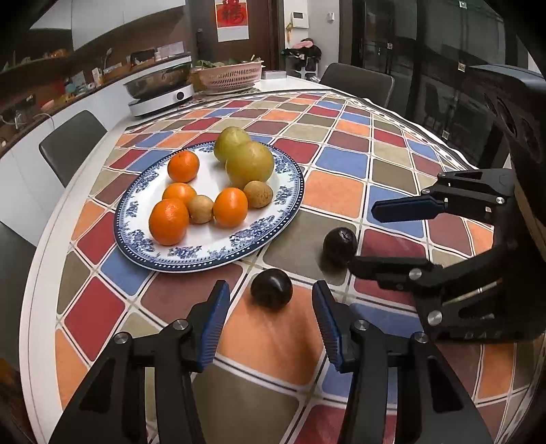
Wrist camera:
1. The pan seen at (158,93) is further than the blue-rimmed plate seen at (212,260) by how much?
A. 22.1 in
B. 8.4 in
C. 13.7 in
C
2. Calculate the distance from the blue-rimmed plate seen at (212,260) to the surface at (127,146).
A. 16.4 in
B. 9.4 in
A
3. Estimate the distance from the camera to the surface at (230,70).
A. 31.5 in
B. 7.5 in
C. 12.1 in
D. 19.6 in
D
